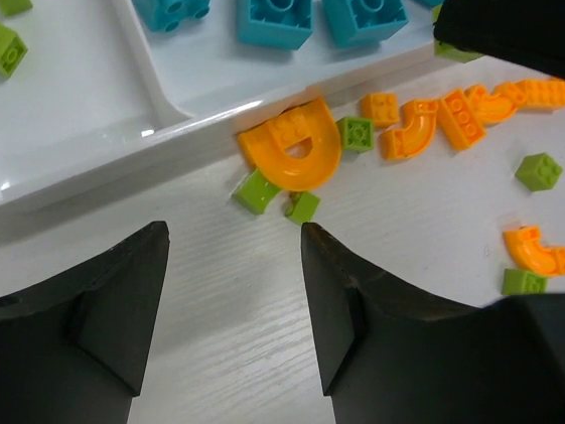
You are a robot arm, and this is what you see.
**Question:** In the direction the gripper is pointing, would moving 110 mm leave the fingertips short of the small green brick at pixel <538, 172>? Reply YES or NO.
**Answer:** NO.

**Question:** In this image, should the gripper shift left or right to widen the gap between itself and the small green brick at pixel <538, 172>?
**Answer:** Left.

